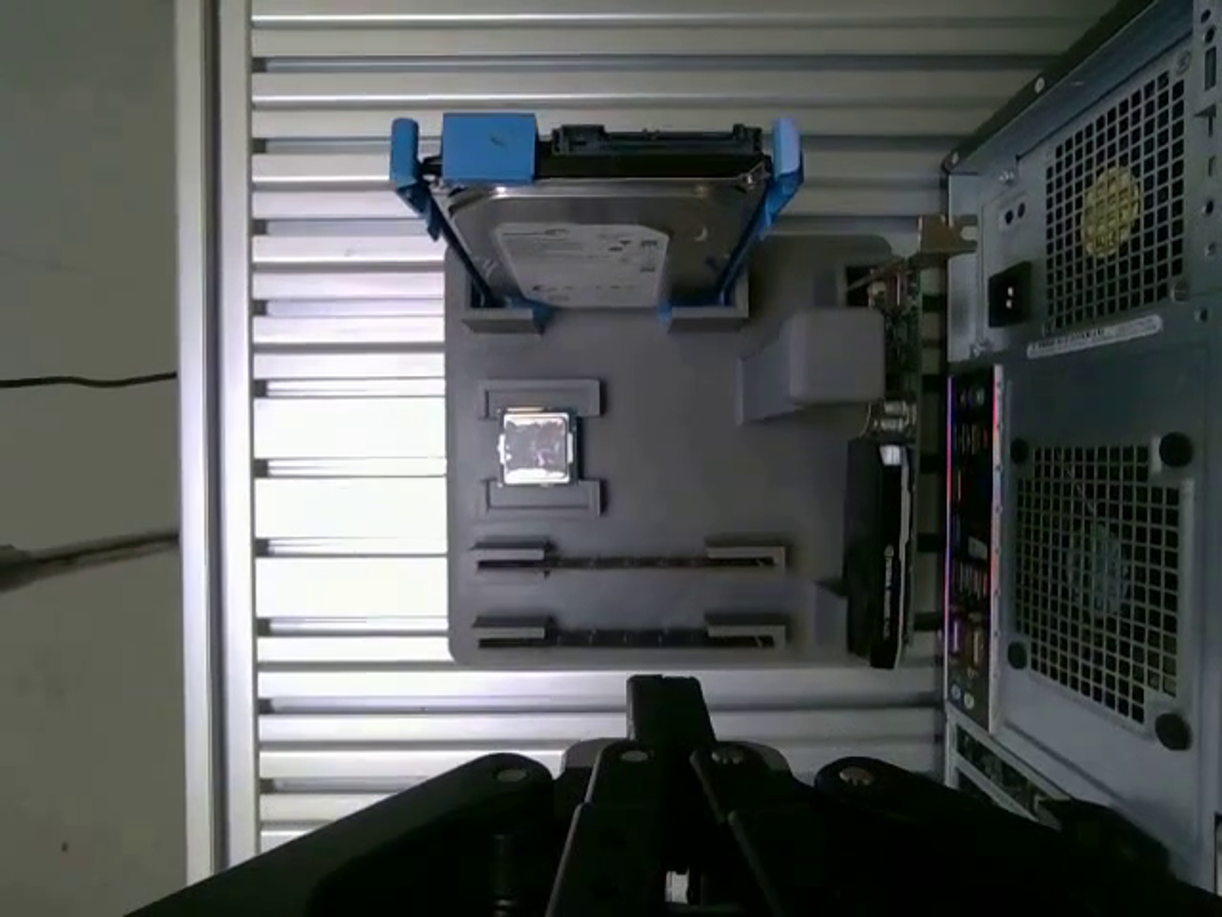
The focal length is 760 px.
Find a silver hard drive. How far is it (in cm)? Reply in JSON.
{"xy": [602, 237], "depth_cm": 25.4}
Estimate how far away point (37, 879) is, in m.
1.187
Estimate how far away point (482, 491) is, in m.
0.354
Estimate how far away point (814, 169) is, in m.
0.369
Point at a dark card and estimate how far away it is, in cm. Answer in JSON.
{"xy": [879, 554], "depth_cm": 29.4}
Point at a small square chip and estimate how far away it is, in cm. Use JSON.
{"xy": [537, 449], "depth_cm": 35.0}
